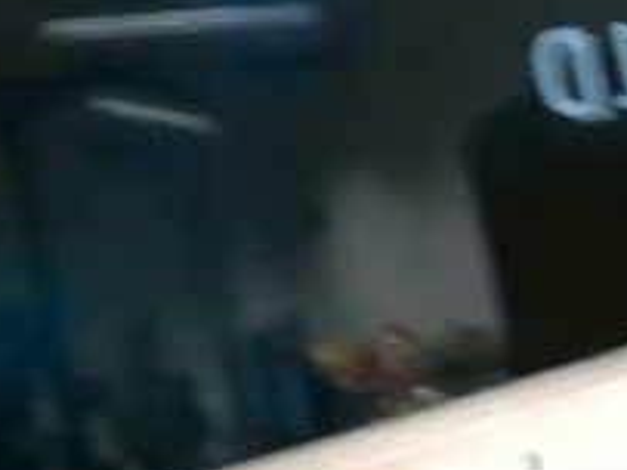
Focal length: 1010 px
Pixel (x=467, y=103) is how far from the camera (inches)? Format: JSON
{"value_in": 34.3}
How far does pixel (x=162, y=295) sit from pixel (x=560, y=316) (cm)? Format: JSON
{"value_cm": 33.9}
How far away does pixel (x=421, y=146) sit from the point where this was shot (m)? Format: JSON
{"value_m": 0.852}
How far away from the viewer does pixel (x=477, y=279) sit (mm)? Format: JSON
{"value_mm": 842}
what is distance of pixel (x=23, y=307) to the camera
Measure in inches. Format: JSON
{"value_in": 29.2}
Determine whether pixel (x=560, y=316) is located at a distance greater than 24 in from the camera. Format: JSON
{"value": true}
